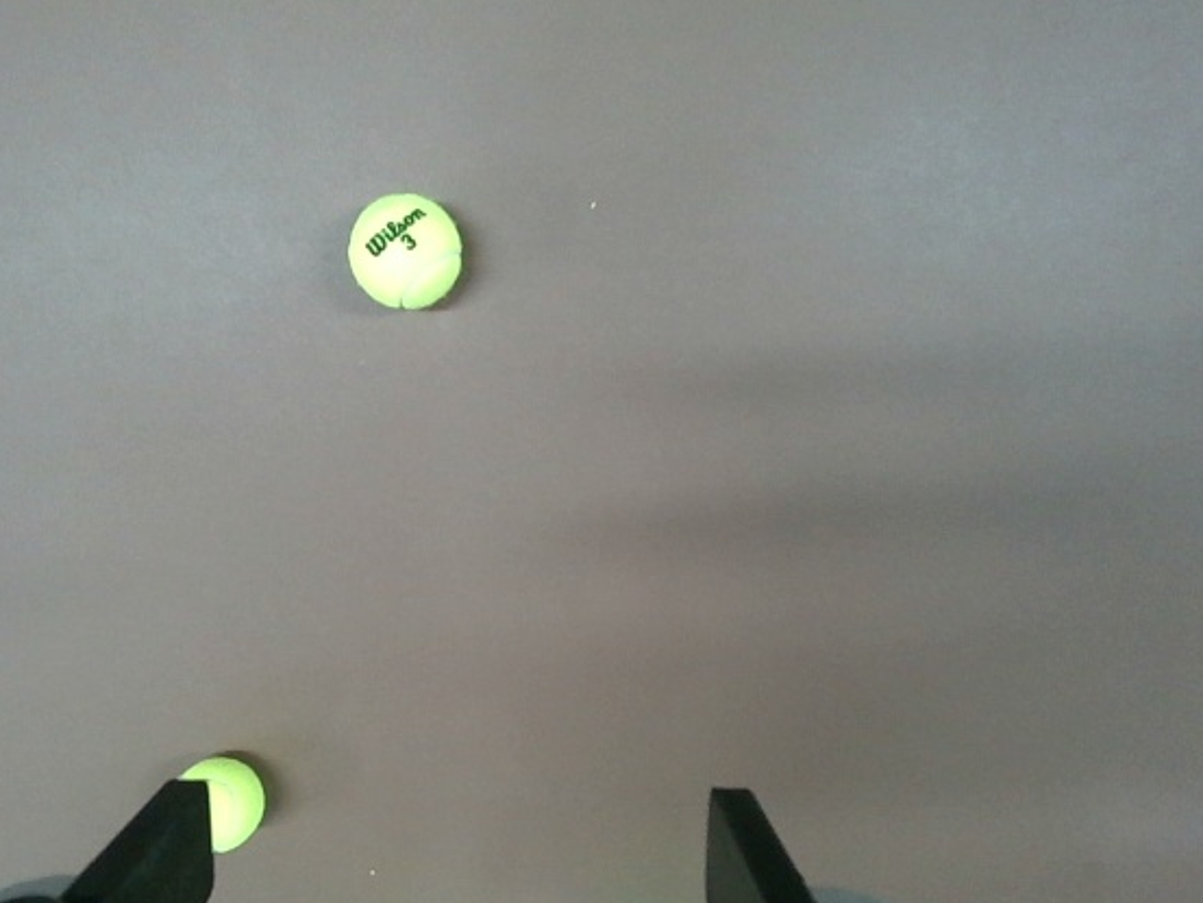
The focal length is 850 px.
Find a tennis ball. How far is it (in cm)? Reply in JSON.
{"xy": [403, 246], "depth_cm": 49.3}
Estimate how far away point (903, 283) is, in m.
0.557
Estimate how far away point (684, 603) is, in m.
0.614
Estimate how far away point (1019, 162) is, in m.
0.537
